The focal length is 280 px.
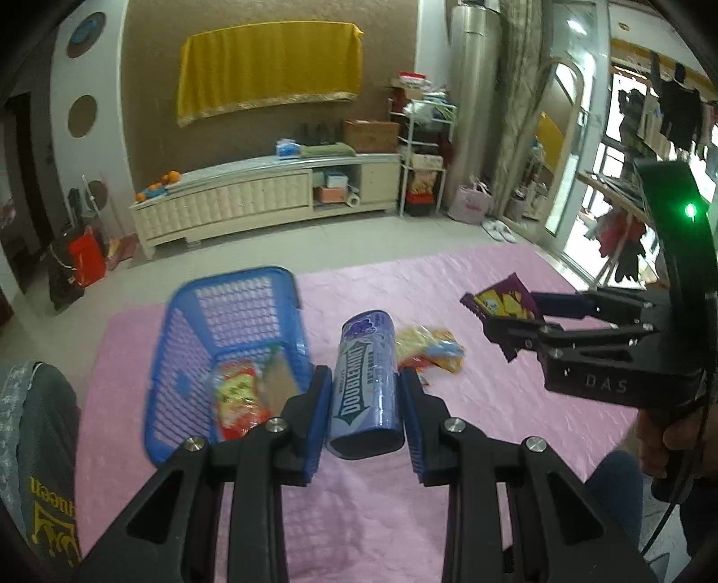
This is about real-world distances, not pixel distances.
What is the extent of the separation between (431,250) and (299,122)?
1147 millimetres

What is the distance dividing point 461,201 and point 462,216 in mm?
111

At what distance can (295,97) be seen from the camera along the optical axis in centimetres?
127.2

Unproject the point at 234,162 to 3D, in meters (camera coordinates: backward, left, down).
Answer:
(-1.405, 0.786, -0.854)

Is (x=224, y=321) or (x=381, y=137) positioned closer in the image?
(x=224, y=321)

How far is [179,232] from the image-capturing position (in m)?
1.298

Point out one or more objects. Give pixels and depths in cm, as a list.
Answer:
- long white cabinet (269, 202): 142.6 cm
- pink tablecloth (471, 403): 34.2 cm
- blue basket (233, 341): 39.0 cm
- purple Doublemint gum can (366, 381): 9.4 cm

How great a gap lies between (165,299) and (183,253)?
0.413 meters

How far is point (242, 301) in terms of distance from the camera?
36.2cm

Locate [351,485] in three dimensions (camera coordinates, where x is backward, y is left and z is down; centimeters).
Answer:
(-25.7, 1.3, 20.4)

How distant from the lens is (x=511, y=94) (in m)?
1.264

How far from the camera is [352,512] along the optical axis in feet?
0.760

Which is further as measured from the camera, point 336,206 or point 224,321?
point 336,206

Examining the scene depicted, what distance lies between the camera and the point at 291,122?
4.686 feet

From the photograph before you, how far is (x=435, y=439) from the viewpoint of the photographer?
0.066 metres

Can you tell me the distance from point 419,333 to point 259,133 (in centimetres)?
166.0

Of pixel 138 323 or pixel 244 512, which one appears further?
pixel 138 323

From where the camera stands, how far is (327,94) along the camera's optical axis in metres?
1.327
